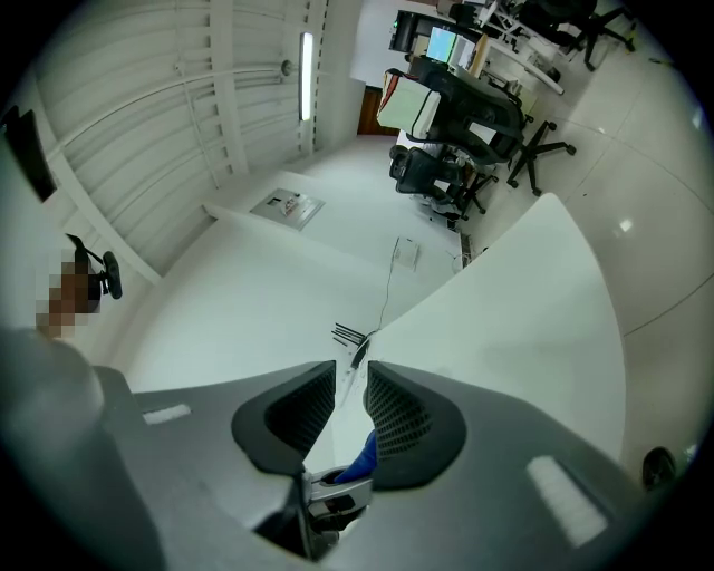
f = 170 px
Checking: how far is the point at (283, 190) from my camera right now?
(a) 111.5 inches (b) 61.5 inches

(b)

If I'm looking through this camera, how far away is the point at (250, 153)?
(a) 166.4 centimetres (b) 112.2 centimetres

(a)

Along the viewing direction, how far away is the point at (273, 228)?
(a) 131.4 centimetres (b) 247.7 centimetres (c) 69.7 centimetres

(a)

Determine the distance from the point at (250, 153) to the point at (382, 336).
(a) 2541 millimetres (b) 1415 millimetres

(a)

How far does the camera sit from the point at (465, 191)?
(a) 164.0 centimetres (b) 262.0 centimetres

(a)

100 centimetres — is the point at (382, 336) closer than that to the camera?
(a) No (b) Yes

(b)

